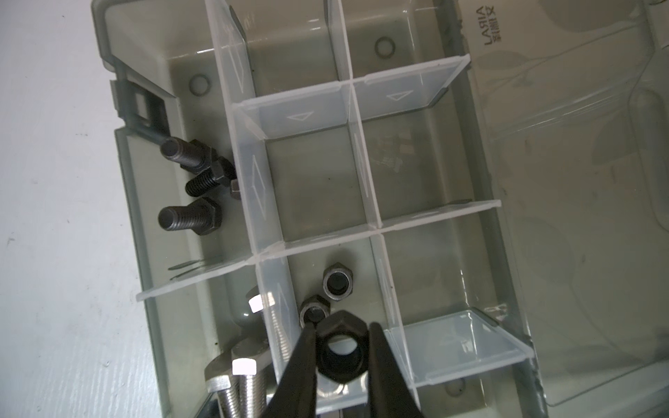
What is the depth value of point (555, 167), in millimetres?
180 millimetres.
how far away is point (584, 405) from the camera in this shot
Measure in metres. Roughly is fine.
0.16 metres.
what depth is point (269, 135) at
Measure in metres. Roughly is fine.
0.16 metres.
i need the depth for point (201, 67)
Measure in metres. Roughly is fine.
0.17 metres.
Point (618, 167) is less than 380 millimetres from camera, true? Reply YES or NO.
YES.
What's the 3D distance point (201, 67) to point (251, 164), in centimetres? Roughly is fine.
10 centimetres.
